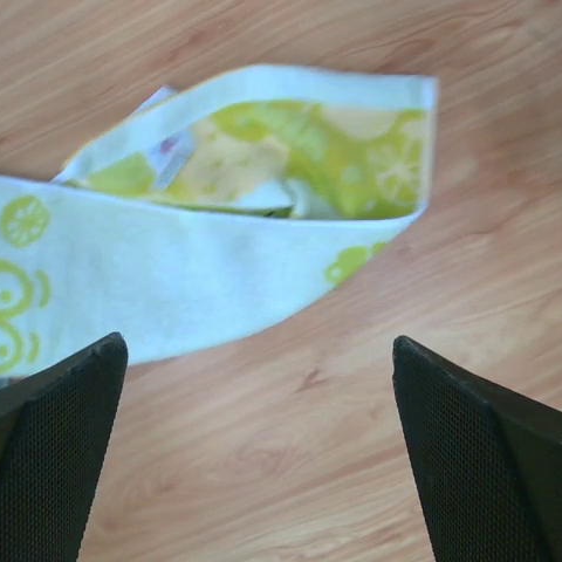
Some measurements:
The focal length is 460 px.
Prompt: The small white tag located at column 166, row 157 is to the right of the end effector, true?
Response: Nope.

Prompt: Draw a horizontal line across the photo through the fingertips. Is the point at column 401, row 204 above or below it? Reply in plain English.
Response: In the photo, the point at column 401, row 204 is above the fingertips.

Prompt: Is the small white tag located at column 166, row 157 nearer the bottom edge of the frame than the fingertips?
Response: Nope.

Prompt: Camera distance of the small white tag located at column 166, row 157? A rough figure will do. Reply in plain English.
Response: It's roughly 0.30 metres from the lens.

